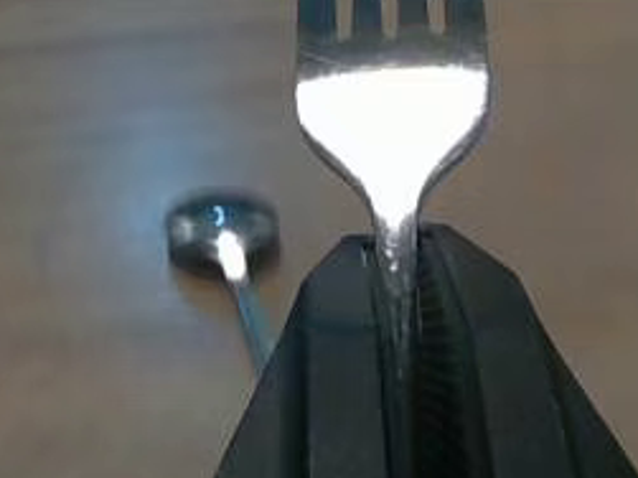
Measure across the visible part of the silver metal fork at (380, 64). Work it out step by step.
Physical size ≈ 2.3 cm
Edges: (298, 64), (486, 64)
Size in the image = 486 - 298 = 188 px
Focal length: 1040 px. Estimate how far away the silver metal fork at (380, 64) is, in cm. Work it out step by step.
Depth = focal length · physical size / size in the image = 1040 · 2.3 / 188 = 12.7 cm
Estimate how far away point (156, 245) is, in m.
0.36
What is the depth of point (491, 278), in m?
0.09
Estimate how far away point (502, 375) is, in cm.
8.1
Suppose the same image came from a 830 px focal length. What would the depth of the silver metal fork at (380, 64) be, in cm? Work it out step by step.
Depth = focal length · physical size / size in the image = 830 · 2.3 / 188 = 10.2 cm
